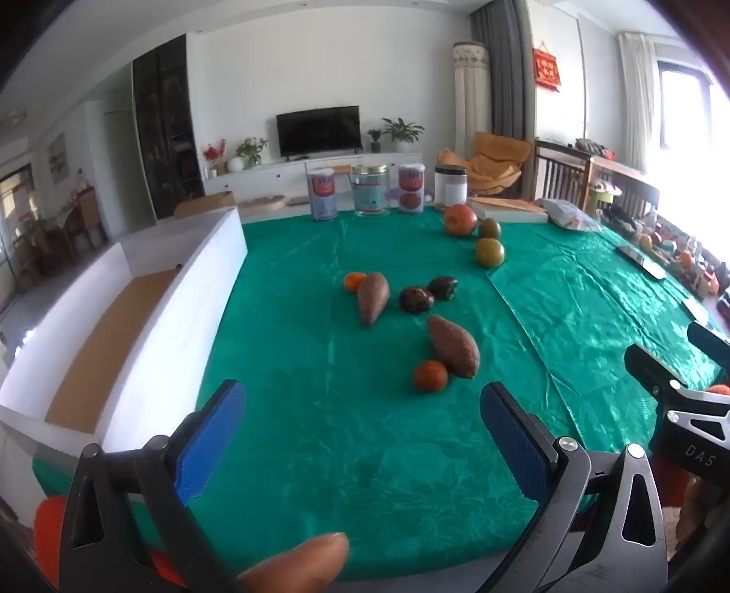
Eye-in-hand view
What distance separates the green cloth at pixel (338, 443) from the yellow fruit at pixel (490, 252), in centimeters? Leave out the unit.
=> 36.8
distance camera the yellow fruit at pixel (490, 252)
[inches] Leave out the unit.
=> 16.6
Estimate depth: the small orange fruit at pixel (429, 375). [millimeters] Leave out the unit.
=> 245
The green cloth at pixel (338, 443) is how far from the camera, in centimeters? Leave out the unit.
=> 21.7
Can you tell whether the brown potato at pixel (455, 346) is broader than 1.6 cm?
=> yes
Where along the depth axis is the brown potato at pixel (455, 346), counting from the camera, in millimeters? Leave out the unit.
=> 256
